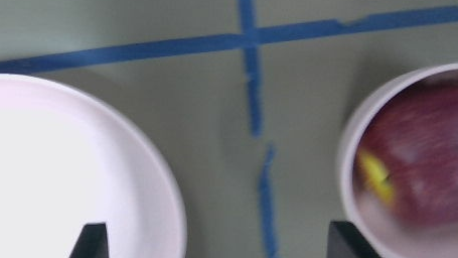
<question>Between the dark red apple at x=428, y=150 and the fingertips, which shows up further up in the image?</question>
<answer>The dark red apple at x=428, y=150.</answer>
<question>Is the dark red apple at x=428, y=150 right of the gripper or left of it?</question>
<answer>Right.</answer>
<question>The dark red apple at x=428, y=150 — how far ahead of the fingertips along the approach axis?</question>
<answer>3.4 inches.</answer>
